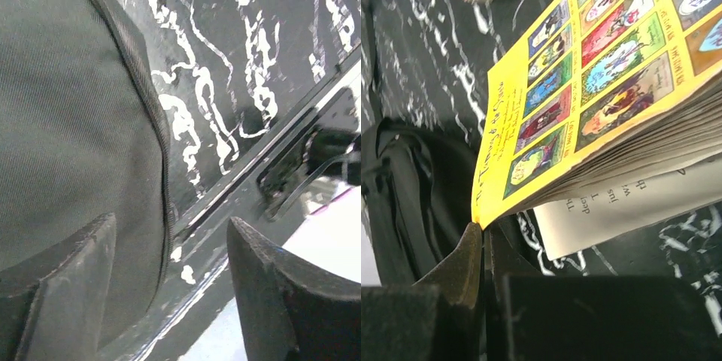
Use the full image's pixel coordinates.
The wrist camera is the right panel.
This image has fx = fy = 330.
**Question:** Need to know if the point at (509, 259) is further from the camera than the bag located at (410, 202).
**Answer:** no

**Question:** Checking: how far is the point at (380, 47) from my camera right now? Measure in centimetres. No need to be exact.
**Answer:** It's roughly 42 cm from the lens.

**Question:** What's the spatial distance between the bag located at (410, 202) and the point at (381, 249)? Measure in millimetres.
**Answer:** The distance is about 269 mm.

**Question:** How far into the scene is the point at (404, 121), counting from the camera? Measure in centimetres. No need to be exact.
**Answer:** Roughly 44 cm.

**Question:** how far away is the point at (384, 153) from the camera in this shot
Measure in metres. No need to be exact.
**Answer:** 0.39 m or so.

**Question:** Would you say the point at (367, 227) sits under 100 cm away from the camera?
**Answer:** yes

